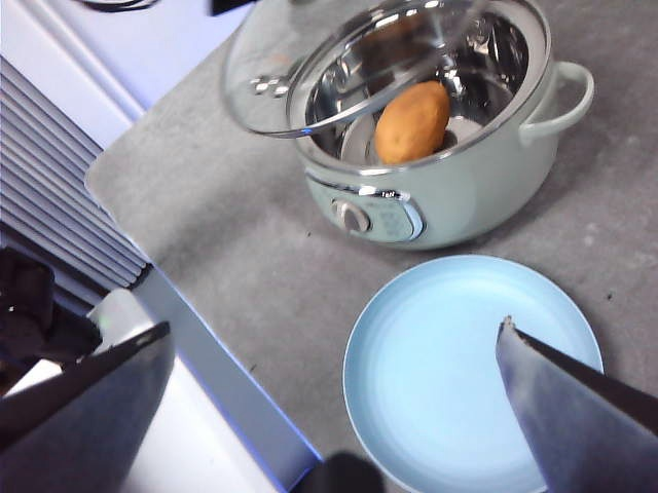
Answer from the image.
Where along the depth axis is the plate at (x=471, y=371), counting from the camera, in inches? 15.1
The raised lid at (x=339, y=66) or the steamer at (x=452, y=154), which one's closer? steamer
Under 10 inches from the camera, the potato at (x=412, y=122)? no
